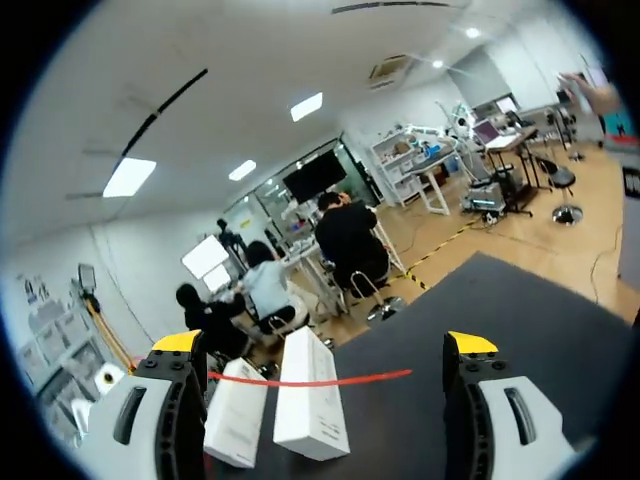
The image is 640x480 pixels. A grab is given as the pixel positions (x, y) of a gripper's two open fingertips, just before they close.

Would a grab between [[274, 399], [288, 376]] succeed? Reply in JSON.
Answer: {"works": true}

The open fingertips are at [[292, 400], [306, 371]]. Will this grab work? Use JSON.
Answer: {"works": true}

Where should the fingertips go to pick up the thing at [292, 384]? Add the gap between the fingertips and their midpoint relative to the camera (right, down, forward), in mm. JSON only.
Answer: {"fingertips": [[280, 397], [289, 378]], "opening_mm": 43, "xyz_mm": [-67, 239, 288]}

